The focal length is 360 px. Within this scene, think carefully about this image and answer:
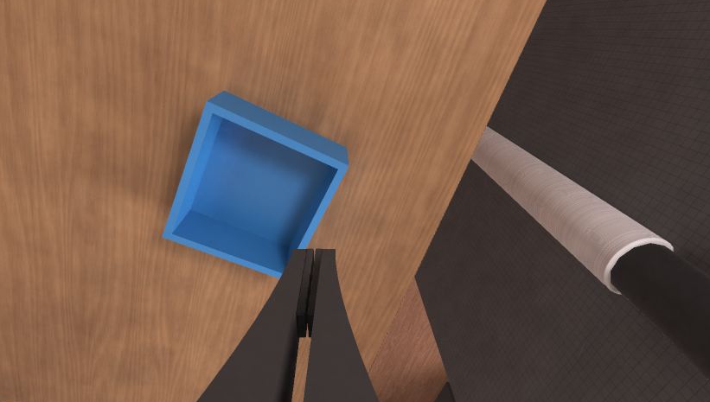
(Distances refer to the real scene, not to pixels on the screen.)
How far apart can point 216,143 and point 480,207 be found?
0.723m

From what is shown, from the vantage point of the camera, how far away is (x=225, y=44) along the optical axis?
339 millimetres

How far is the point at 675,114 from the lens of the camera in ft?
1.626

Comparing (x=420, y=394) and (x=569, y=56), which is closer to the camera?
(x=569, y=56)

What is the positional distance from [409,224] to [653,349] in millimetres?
341

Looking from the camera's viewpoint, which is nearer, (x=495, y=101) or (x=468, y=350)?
(x=495, y=101)

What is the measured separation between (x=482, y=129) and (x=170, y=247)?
0.388m

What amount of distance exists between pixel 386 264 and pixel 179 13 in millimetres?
352

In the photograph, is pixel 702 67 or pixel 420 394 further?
pixel 420 394

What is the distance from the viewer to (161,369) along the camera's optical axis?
20.50 inches

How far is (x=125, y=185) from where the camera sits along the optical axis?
0.395 m

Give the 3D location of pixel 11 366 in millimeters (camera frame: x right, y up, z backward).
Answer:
(-482, -233, -502)

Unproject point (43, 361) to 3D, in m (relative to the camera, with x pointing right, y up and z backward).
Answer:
(-0.436, -0.225, -0.501)

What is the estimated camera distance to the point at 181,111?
364 mm

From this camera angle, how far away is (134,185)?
0.395 metres

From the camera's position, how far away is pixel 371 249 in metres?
0.451

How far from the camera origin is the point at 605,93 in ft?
2.042
